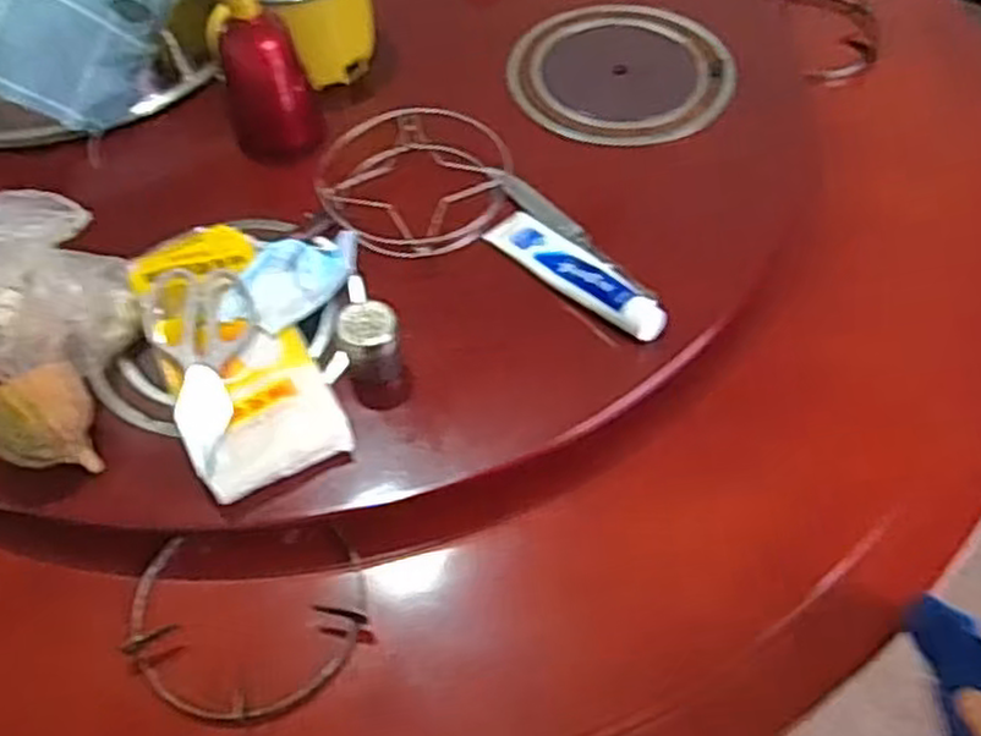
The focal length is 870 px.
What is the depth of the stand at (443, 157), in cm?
92.7
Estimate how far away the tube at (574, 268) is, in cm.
85.0
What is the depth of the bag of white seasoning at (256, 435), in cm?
76.9
